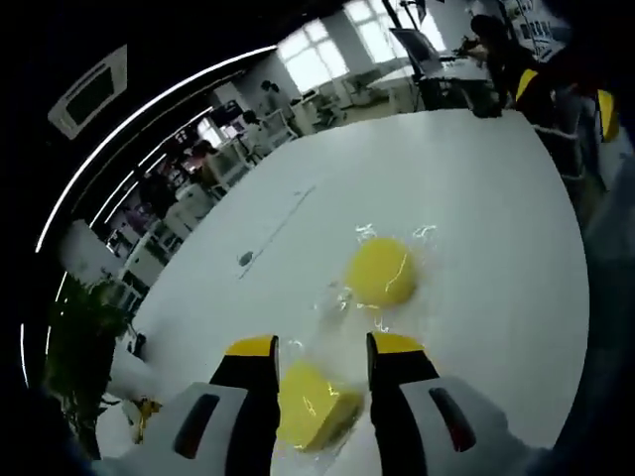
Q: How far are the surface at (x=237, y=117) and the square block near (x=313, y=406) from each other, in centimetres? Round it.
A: approximately 401 cm
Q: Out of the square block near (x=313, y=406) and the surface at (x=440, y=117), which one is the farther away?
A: the surface at (x=440, y=117)
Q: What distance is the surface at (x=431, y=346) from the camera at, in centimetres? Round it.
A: approximately 17 cm
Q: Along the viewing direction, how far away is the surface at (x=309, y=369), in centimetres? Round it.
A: approximately 18 cm
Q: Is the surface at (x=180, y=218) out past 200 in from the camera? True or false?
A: false
